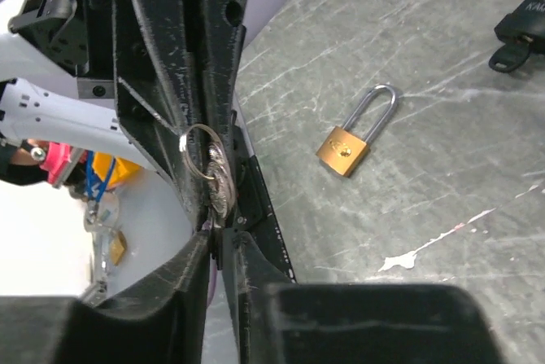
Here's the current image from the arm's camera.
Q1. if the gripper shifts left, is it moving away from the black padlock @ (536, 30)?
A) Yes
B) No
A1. A) Yes

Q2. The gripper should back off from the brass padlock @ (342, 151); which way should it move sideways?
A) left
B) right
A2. A) left

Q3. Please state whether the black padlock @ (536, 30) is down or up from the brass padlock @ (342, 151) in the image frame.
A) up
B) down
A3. A) up

